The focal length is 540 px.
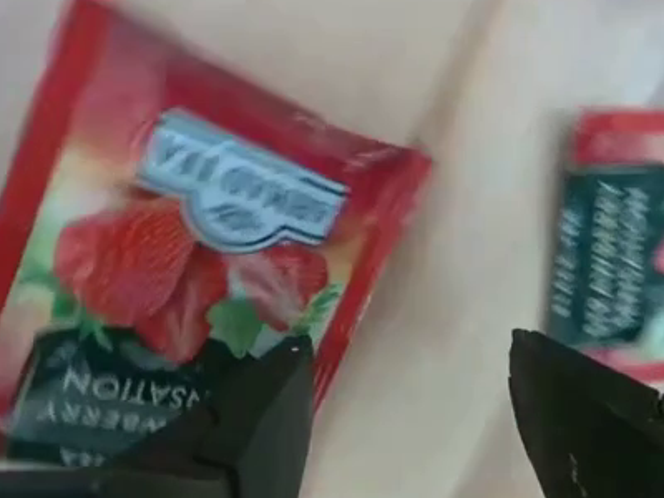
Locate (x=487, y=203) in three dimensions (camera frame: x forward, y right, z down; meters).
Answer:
(0.101, 0.030, -0.009)

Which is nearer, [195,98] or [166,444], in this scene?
[166,444]

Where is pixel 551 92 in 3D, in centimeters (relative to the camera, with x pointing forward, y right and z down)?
(9.7, 4.1, -2.9)

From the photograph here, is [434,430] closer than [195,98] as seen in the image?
No

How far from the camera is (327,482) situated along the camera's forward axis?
112 mm

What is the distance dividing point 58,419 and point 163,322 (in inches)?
1.00

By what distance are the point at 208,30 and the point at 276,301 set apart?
47 mm

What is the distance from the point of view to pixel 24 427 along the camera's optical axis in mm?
96

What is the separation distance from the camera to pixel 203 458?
0.198ft

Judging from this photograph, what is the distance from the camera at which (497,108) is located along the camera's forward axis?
9.6 cm

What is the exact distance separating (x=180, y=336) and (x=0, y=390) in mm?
31

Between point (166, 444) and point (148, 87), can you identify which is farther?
point (148, 87)

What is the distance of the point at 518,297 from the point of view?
10.8 centimetres

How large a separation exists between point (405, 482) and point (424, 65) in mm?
86

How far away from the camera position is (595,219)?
0.105 metres

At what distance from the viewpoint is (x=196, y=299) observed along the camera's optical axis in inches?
3.75

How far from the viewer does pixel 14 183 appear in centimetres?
8.6

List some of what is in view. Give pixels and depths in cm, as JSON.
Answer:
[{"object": "strawberry sachet", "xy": [171, 248], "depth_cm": 9.2}]
